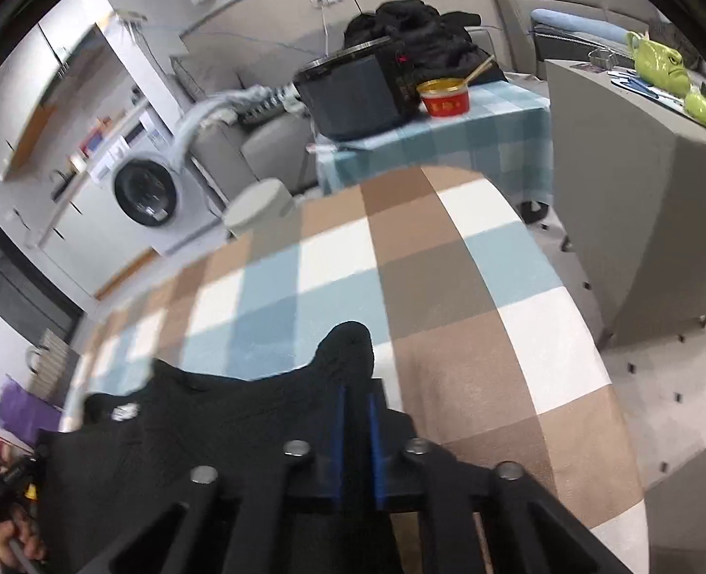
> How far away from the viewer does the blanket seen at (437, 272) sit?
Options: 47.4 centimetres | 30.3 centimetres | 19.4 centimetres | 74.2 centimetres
19.4 centimetres
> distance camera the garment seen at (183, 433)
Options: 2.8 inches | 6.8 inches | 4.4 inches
6.8 inches
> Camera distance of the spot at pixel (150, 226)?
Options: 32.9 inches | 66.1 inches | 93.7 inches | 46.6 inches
66.1 inches
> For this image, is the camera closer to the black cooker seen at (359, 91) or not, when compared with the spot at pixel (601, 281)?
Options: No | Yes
No
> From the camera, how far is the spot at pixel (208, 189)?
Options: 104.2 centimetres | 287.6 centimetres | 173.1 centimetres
173.1 centimetres
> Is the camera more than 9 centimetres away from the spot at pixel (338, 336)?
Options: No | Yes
Yes
